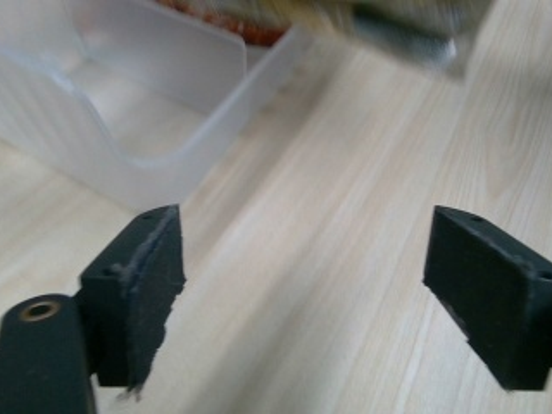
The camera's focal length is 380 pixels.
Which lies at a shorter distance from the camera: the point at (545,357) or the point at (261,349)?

point at (545,357)

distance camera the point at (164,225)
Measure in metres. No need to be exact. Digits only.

0.09

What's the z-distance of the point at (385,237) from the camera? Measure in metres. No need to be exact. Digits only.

0.21

